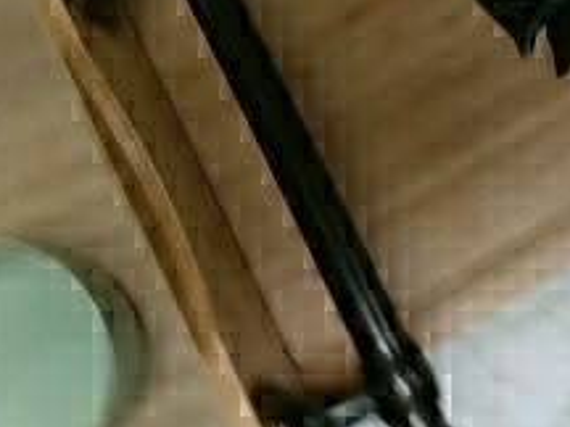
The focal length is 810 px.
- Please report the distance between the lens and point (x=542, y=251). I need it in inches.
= 15.4
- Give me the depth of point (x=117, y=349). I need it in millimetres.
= 355
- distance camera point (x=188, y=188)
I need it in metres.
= 0.377
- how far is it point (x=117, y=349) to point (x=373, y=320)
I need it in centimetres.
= 10.9
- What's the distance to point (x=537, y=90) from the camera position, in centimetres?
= 39.7
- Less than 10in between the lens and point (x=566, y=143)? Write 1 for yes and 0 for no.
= 0
